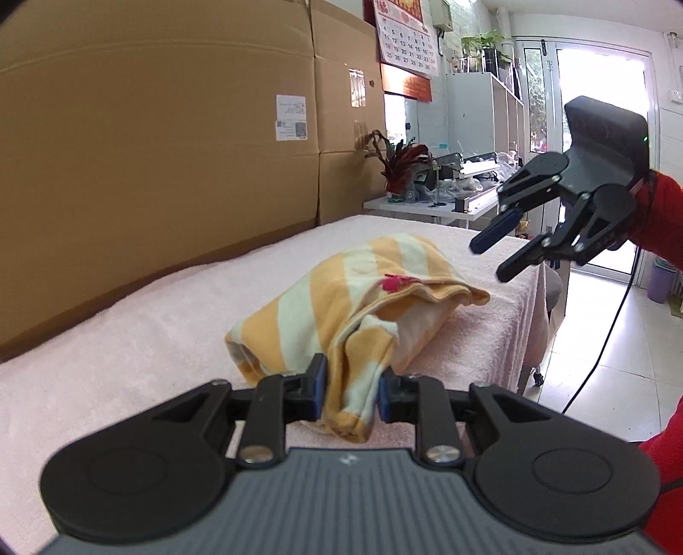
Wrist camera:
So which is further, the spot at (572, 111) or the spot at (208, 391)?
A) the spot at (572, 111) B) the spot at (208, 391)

A

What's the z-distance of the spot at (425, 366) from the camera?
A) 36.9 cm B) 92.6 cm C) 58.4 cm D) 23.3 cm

D

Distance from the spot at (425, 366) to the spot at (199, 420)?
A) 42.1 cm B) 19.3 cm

B

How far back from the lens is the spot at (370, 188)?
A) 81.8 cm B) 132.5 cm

A

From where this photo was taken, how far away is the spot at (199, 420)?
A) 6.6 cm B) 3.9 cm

A

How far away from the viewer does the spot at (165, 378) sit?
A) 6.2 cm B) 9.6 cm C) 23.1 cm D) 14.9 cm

C

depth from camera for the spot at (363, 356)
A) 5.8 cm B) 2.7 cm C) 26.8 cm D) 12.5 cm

D

